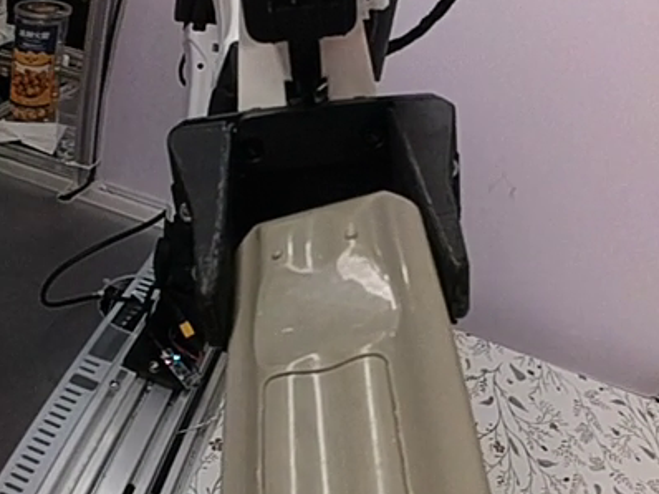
<question>Could you check if pixel 149,256 is closer to the camera than 300 mm? Yes or no?</question>
<answer>No.</answer>
<question>closer one? pixel 171,83 / the labelled jar at 38,60
Reply in plain English.</question>
<answer>Going with pixel 171,83.</answer>
<question>Give the depth of pixel 305,297 relative to the camera. Use millimeters. Reply in plain English.</question>
<answer>It's 115 mm away.</answer>
<question>What's the distance from my viewpoint to pixel 76,426 (millimeters)? Reply in plain English.</question>
<answer>Its depth is about 482 mm.</answer>
<question>Compute the depth of pixel 545,486 in camera coordinates. Use millimeters. Reply in plain English.</question>
<answer>Close to 582 mm.</answer>
